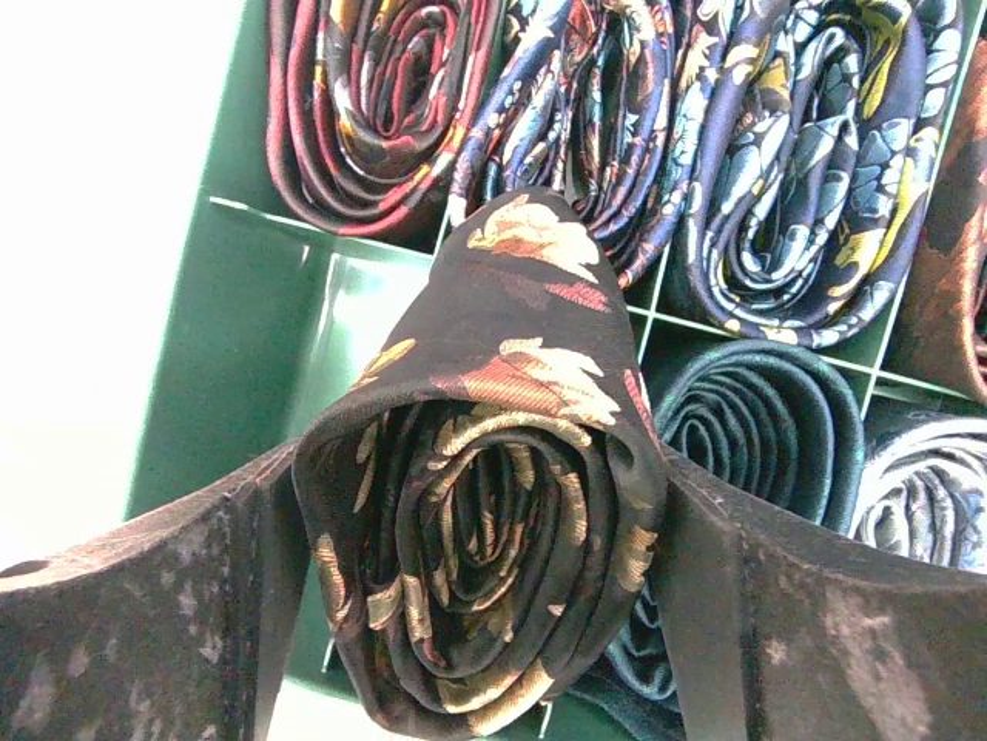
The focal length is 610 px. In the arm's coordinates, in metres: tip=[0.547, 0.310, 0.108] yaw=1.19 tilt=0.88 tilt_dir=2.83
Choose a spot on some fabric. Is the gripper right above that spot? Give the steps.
Fabric: at (481, 482)
Going straight down, the gripper lands at: (474, 454)
Gap right in the picture: about 0.003 m
Gap up in the picture: about -0.004 m
Picture right, in the arm's axes = (cos(yaw), sin(yaw)) = (cos(1.19), sin(1.19)) = (0.372, 0.928)
Picture up, in the arm's axes = (-sin(yaw), cos(yaw)) = (-0.928, 0.372)
Move = gap right * picture right + gap up * picture up = 0.003 * (0.372, 0.928) + (-0.004) * (-0.928, 0.372) = (0.005, 0.001) m
New position = tip + move = (0.547, 0.310) + (0.005, 0.001) = (0.552, 0.311) m
Distance to move = sqrt(0.005^2 + 0.001^2) = 0.005 m
Lined up (within 0.02 m)? 0.005 < 0.02, so yes
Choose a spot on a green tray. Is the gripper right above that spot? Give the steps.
Green tray: at (282, 304)
Going straight down, the gripper lands at: (474, 454)
Gap right in the picture: about -0.073 m
Gap up in the picture: about 0.046 m
Picture right, in the arm's axes = (cos(yaw), sin(yaw)) = (cos(1.19), sin(1.19)) = (0.372, 0.928)
Picture up, in the arm's axes = (-sin(yaw), cos(yaw)) = (-0.928, 0.372)
Move = gap right * picture right + gap up * picture up = -0.073 * (0.372, 0.928) + 0.046 * (-0.928, 0.372) = (-0.070, -0.051) m
New position = tip + move = (0.547, 0.310) + (-0.070, -0.051) = (0.477, 0.259) m
Distance to move = sqrt((-0.070)^2 + (-0.051)^2) = 0.087 m
Lined up (within 0.02 m)? 0.087 >= 0.02, so no
